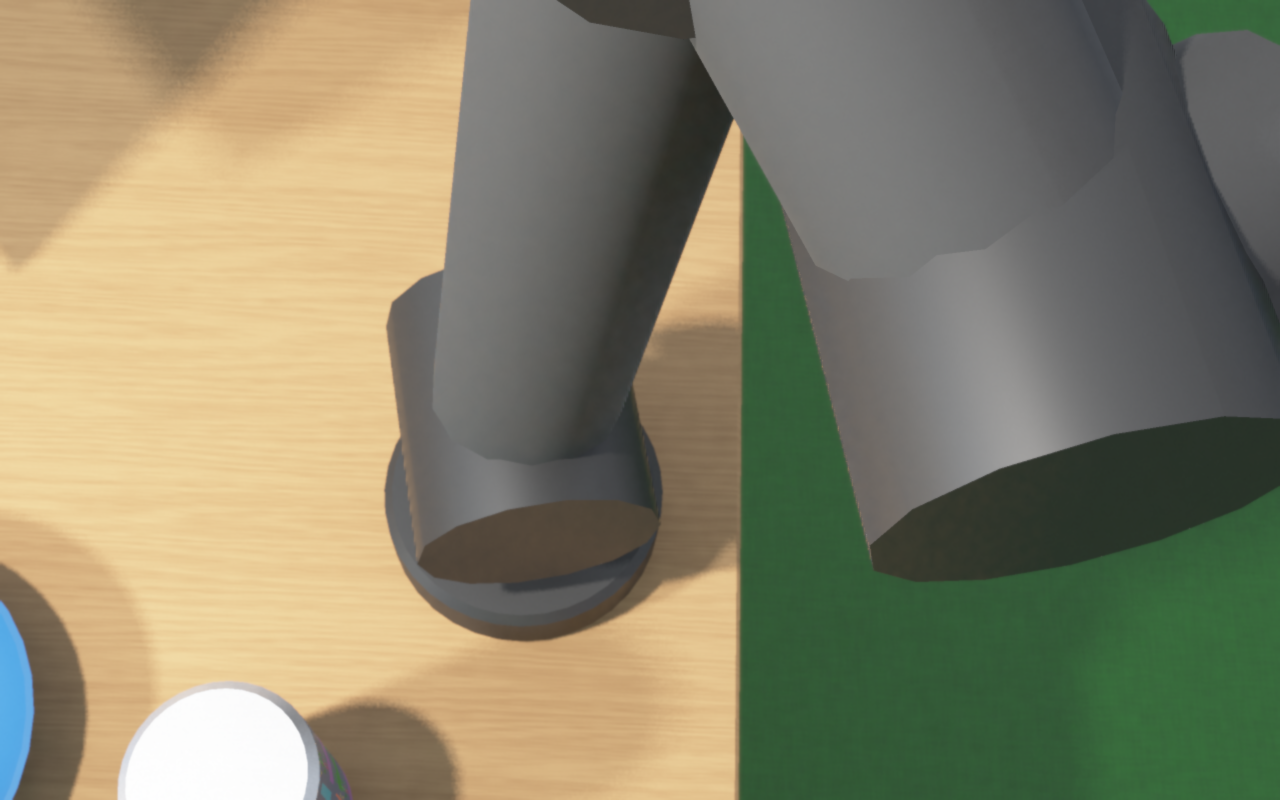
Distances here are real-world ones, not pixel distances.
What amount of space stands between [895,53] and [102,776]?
1.734 feet

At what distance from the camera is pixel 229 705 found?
0.571 m

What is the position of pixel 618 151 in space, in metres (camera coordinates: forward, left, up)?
(0.374, 0.005, 0.061)

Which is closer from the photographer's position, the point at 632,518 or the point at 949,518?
the point at 949,518

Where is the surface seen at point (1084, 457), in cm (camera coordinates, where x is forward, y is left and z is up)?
(29.0, -8.5, -1.1)

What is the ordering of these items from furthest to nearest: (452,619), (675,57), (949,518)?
(452,619) → (675,57) → (949,518)

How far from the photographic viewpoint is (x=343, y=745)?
0.675m

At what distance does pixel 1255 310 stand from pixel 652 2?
0.135 m

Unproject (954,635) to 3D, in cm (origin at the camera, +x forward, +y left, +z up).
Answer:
(157.9, -32.8, -24.6)

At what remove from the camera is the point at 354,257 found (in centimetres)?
77.2

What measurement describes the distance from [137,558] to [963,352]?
0.512 meters

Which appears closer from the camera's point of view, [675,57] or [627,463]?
[675,57]

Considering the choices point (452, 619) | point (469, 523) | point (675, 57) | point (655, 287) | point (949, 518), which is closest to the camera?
point (949, 518)

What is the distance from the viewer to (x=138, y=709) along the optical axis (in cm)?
67.7

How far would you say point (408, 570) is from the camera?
0.677 metres

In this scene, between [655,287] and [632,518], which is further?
[632,518]

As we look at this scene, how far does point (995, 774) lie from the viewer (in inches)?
60.01

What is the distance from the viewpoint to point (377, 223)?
780mm

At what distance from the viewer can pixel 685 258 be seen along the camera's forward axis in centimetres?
78.1

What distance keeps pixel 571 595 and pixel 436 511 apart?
4.66 inches

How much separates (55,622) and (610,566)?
0.838 feet

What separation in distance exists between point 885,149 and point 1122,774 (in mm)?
1380

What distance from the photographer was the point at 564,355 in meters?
0.478
